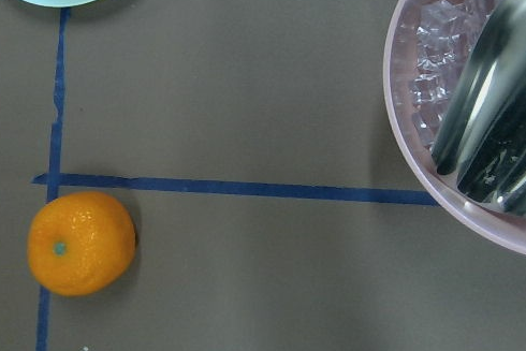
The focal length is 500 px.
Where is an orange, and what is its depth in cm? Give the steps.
Position in the image: (81, 237)
Opposite edges: (28, 243), (134, 243)
Apparent span = 134 − 28 = 106 px
True span ≈ 7.3 cm
Depth = focal length × true span / apparent span = 500 × 7.3 / 106 = 34.4 cm
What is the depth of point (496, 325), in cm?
34.7
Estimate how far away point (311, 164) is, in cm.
37.6
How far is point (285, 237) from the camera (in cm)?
37.5
